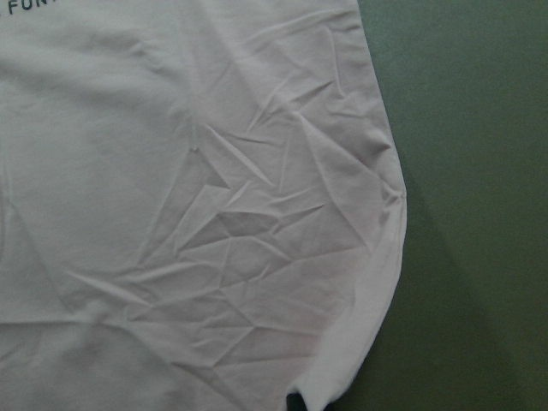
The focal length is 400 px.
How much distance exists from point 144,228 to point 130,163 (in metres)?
0.039

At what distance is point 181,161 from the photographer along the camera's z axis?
0.227m

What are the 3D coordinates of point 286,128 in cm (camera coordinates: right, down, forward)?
(0.7, -4.3, 22.7)

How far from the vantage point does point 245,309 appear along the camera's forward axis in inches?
8.35

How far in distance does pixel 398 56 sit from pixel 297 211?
108 mm

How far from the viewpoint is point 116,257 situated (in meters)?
0.221

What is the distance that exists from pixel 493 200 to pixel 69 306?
9.34 inches

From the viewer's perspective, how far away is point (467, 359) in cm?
20.2

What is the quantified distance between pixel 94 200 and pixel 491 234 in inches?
8.69

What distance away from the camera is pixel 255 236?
0.219 m

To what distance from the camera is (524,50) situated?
0.223m

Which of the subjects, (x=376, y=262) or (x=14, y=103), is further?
(x=14, y=103)

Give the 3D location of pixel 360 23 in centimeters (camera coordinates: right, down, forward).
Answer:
(5.1, -10.7, 23.4)

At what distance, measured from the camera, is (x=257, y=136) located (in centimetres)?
22.7

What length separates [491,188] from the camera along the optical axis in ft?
0.700

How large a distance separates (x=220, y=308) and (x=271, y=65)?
14.3cm

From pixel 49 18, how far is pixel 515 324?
323 mm

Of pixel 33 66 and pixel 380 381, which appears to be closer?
pixel 380 381

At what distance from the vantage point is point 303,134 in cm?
22.6

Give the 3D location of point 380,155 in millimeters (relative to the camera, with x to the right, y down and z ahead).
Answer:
(59, -27, 221)
